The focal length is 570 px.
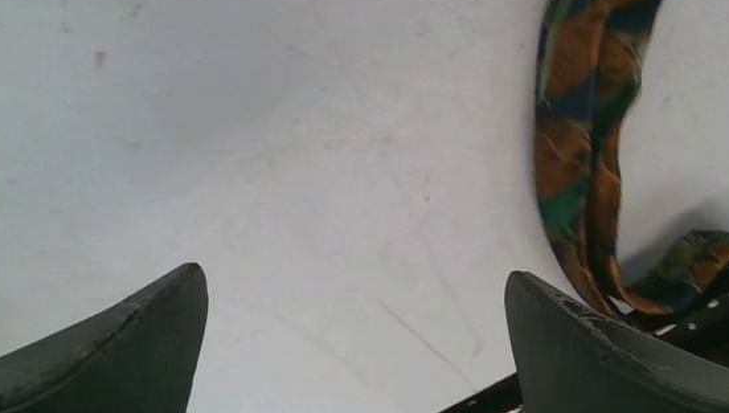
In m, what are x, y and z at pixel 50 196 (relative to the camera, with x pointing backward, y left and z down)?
(-0.280, 0.156, -0.005)

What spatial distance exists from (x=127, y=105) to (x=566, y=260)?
232mm

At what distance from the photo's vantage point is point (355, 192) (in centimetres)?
29.4

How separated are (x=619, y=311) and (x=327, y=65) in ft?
0.656

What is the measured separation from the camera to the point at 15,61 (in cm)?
26.9

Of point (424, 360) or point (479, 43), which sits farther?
point (424, 360)

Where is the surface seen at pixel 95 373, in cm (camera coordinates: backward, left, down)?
(-8.8, 4.2, 2.6)

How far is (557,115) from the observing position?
0.915 ft

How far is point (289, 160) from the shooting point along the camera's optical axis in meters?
0.288

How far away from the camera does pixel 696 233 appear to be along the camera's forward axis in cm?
31.3

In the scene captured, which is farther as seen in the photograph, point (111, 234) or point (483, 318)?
point (483, 318)

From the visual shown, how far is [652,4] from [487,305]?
17.2 centimetres

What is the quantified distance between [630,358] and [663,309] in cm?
23.3

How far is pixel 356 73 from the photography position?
0.934 feet

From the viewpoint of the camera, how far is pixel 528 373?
12.8 centimetres

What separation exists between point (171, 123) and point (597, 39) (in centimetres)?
20.9

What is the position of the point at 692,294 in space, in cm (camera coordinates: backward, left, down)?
(-29.9, -17.3, 4.7)

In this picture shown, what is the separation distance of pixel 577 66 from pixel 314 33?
0.128 meters

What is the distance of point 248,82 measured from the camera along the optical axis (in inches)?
11.05

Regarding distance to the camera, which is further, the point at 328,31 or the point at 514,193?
the point at 514,193

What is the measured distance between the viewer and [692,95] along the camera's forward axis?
0.302 metres
